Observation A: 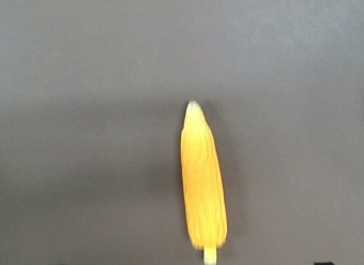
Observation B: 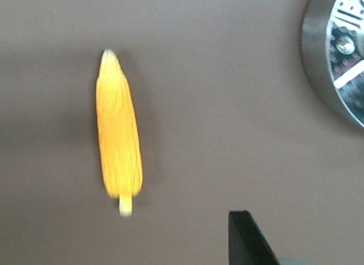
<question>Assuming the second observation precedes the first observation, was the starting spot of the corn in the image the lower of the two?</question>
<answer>no</answer>
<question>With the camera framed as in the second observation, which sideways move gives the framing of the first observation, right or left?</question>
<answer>left</answer>
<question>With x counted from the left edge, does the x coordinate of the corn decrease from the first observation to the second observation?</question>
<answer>yes</answer>
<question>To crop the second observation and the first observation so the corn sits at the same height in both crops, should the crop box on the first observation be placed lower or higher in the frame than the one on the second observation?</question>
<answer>lower</answer>
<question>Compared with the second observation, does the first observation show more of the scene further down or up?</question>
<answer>up</answer>
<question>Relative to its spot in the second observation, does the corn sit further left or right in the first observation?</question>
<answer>right</answer>
